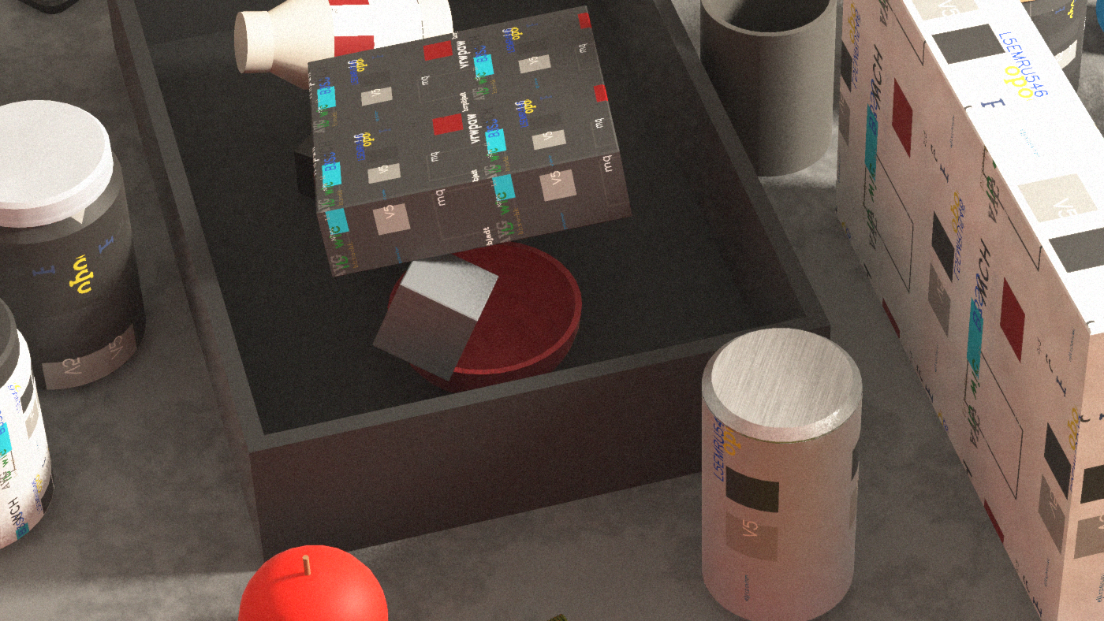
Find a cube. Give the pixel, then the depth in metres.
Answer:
(435, 313), 1.449 metres

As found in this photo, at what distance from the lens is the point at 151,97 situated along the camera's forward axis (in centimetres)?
156.4

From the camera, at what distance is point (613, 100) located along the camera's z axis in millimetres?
1663

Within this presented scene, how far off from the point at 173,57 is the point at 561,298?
293 millimetres

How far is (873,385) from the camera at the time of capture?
151.6 centimetres

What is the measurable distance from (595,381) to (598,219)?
0.080 m

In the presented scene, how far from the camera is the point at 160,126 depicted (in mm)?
1549

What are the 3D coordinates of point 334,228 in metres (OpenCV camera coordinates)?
(-0.096, -0.036, 1.449)

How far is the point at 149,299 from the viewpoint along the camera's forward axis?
1.572 meters

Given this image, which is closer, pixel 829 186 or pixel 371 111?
pixel 371 111

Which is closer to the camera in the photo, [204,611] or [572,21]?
[204,611]

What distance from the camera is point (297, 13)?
62.58 inches

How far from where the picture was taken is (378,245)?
1455 mm

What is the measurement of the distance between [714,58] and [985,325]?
9.86 inches

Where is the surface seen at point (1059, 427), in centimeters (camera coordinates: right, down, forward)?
(20.5, 4.7, 133.1)

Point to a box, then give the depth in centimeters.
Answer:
(463, 142), 147.3 centimeters

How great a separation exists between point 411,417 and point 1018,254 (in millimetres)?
268

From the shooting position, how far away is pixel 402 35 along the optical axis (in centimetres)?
159.8

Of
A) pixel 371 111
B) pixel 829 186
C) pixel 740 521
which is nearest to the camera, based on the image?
pixel 740 521
